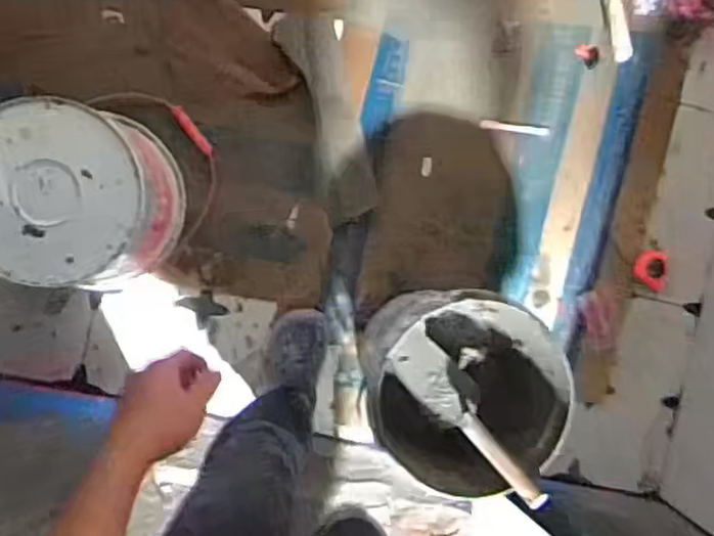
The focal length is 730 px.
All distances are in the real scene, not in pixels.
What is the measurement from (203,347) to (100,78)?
0.548 m

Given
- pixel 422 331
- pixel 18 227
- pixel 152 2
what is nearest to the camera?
pixel 18 227

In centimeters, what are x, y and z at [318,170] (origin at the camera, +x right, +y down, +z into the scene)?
(-7.5, -19.0, 141.6)

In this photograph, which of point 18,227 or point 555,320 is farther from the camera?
point 555,320

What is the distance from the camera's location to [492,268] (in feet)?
4.773

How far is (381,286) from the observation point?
1.427m

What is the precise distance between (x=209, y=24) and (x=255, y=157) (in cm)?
26.3

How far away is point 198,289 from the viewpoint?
1.394 m

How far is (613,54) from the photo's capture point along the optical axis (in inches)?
54.62

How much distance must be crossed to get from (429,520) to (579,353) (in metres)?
0.454

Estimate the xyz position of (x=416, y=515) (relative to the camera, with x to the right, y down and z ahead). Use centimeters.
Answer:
(12.0, 49.6, 146.3)

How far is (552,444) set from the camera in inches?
43.63

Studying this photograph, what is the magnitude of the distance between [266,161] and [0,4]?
0.566m

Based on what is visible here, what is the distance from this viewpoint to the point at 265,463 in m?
0.954

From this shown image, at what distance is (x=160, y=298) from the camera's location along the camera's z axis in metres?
1.393

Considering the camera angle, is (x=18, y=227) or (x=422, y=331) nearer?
(x=18, y=227)

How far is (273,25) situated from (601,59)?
636 mm

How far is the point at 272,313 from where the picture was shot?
1422 millimetres

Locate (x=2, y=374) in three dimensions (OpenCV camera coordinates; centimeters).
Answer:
(-65.3, 19.7, 134.3)

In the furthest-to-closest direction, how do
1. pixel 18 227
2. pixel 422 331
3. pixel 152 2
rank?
pixel 152 2 → pixel 422 331 → pixel 18 227

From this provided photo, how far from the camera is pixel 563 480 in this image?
1408 millimetres

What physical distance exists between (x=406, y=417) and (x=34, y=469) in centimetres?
58.4

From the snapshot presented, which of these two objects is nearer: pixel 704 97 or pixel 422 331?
pixel 422 331
